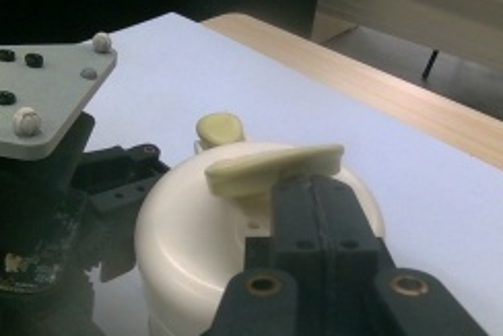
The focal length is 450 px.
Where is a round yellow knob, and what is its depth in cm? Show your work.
Pixel: (219, 128)
Edge pixels: (198, 134), (242, 123)
Size in pixels = sqrt((242 - 198)**2 + (134 - 123)**2) = 45 px
Actual size ~ 1.8 cm
Depth = focal length * actual size / size in pixels = 450 * 1.8 / 45 = 18.0 cm
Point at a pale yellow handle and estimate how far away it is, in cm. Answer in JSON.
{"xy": [275, 170], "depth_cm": 10.2}
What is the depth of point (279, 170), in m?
0.102
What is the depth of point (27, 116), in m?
0.091
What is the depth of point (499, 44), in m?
1.309
